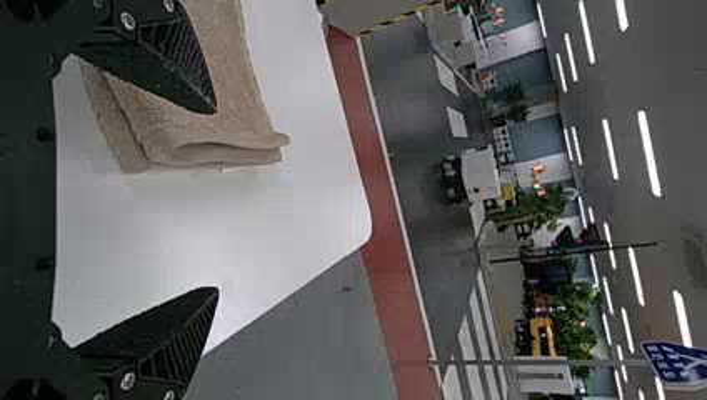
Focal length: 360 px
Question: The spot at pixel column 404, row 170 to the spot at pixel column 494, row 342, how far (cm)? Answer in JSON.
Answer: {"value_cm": 378}

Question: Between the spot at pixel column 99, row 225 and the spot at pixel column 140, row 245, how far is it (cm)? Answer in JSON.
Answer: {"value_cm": 3}

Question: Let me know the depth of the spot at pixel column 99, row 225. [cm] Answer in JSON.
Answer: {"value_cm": 23}

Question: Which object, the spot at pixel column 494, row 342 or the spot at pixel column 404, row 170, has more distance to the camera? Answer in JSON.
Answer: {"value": "spot at pixel column 494, row 342"}

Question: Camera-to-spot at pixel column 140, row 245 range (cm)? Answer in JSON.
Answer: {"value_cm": 25}

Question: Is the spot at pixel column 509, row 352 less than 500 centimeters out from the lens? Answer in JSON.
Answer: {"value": false}

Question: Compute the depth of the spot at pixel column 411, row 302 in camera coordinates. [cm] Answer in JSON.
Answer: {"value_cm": 311}

